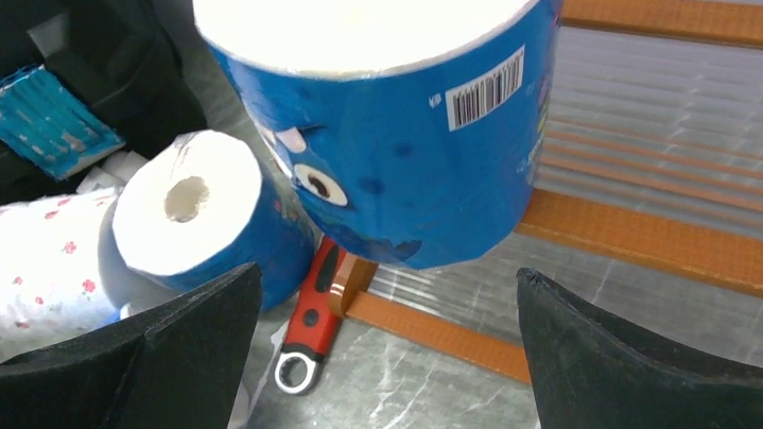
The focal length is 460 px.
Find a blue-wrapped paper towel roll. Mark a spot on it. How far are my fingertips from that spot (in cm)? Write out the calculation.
Where the fingertips would meet: pixel (385, 277), depth ≈ 14.9 cm
Blue-wrapped paper towel roll: pixel (205, 219), depth ≈ 30.0 cm
Ahead = object depth − fingertip depth = 30.0 − 14.9 = 15.1 cm
Right of the fingertips ≈ -12.3 cm
Down from the fingertips ≈ -1.9 cm
Distance = √(ahead² + right² + down²) = √(15.1² + (-12.3)² + (-1.9)²) = 19.6 cm
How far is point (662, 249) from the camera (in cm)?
17.7
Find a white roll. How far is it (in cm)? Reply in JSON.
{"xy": [46, 280], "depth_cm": 31.0}
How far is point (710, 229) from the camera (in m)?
0.177
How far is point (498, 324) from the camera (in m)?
0.331
